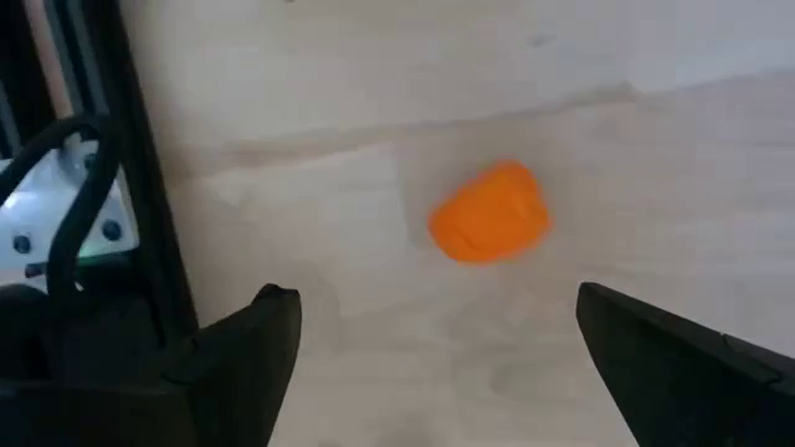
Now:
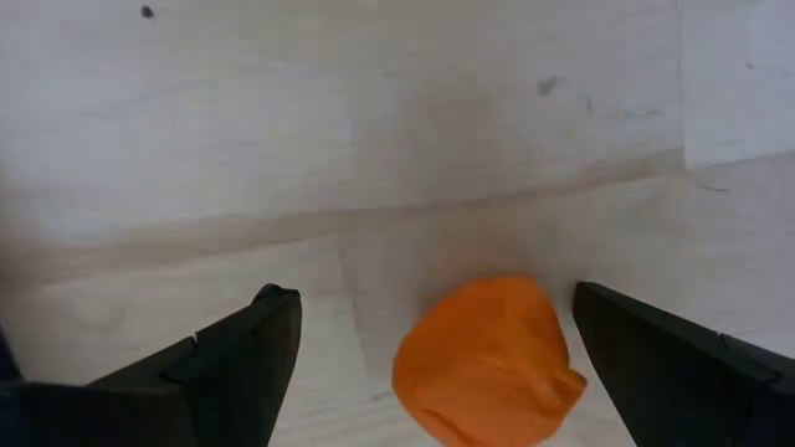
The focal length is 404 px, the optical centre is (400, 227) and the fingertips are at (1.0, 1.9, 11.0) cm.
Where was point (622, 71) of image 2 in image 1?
[589, 28]
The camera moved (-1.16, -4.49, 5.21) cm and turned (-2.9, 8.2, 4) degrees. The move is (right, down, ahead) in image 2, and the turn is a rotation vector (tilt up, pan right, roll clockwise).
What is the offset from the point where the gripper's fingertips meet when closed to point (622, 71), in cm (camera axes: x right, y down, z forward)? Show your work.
Match in image 1: (589, 28)
Lens distortion: small
Without the rotation = (589, 28) rotated by (2.9, -8.2, -4) degrees = (512, 3)
Shift in x = 512 - 622 = -110 px
Pixels from centre = 512 - 400 = 112 px
Depth = (focal length * move right - pixels from centre * move ahead) / shift = (404 * (-1.16) - 112 * 5.21) / (-110) = (-468.64 - 583.52) / (-110) = -1052.16 / (-110) = 9.6 cm
Right of the camera = (x - centre x) * depth / focal length = (622 - 400) * 9.6 / 404 = 5.3 cm
Down from the camera = (y - centre y) * depth / focal length = (71 - 227) * 9.6 / 404 = -3.7 cm
From the fingertips = (right, down, depth) - fingertips = (5.3, -3.7, 9.6) - (1.0, 1.9, 11.0) = (4.3, -5.6, -1.4) cm
Is that point where the fingertips would close? no
